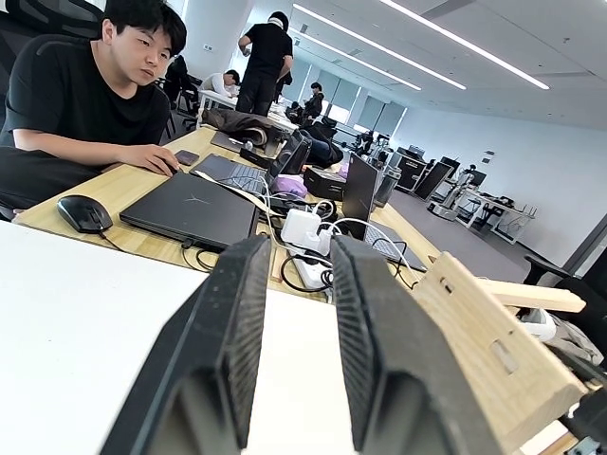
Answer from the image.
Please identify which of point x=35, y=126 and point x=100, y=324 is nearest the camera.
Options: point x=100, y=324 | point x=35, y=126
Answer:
point x=100, y=324
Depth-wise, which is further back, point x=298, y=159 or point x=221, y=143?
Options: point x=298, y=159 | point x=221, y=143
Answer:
point x=221, y=143
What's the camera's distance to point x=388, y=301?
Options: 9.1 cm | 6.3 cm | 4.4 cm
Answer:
6.3 cm
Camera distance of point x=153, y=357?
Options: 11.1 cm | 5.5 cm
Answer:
5.5 cm
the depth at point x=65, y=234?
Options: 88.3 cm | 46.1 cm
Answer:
46.1 cm
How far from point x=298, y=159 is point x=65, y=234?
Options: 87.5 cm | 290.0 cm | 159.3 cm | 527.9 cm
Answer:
87.5 cm
